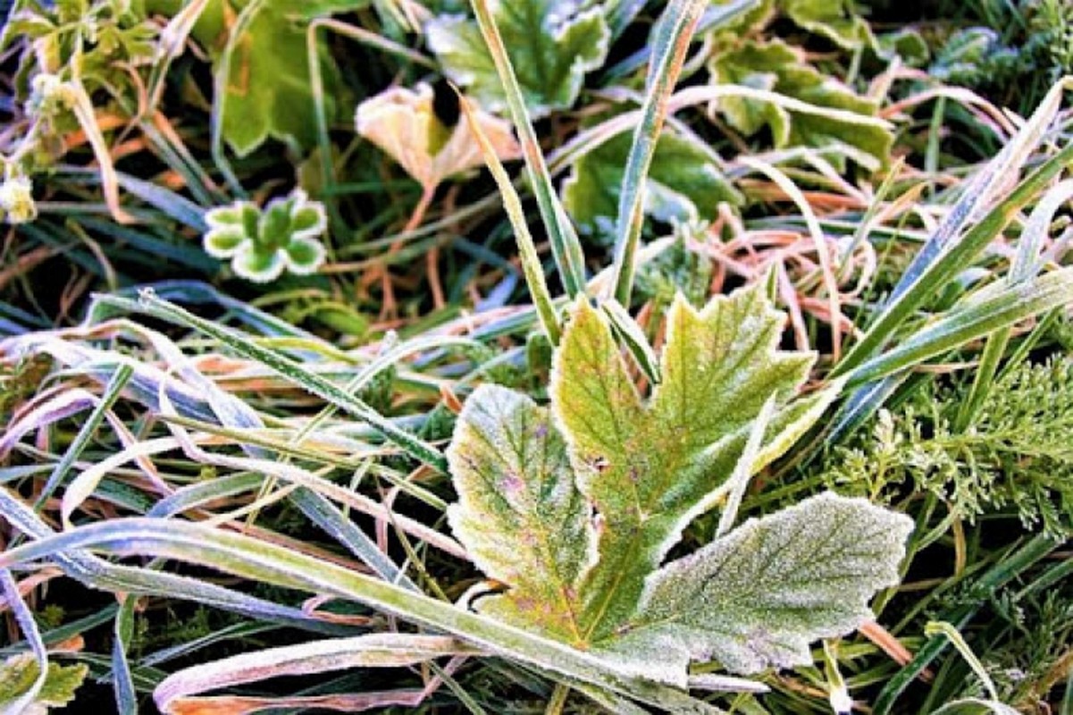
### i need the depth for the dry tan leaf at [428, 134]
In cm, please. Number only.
44.6

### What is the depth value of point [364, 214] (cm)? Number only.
49.2

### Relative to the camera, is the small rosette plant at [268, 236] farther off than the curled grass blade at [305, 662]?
Yes.

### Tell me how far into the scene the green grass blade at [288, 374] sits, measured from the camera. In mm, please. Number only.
355

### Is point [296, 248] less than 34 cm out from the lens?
No.

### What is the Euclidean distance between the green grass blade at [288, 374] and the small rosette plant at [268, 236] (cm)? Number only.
10.0

